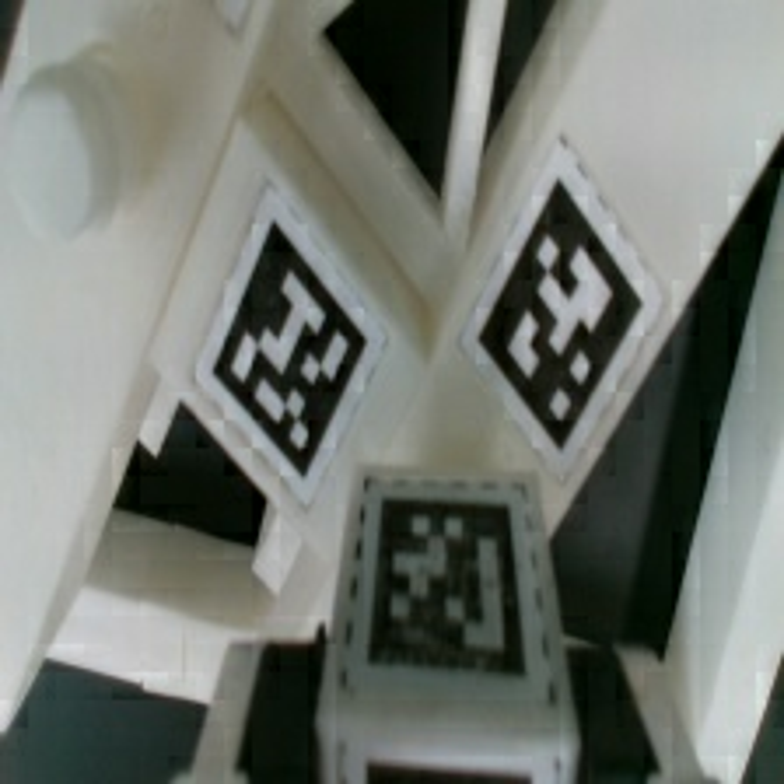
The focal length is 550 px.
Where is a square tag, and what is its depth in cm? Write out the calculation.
Position in the image: (288, 355)
Opposite edges: (219, 319), (365, 377)
Size in pixels = √((365 - 219)² + (377 - 319)²) = 157 px
True size ≈ 2.8 cm
Distance = focal length · true size / size in pixels = 550 · 2.8 / 157 = 9.8 cm
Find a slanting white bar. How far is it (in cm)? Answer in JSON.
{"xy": [481, 40], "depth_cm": 10.2}
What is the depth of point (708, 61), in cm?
9.3
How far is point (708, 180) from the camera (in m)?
0.096
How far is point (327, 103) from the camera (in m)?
0.101
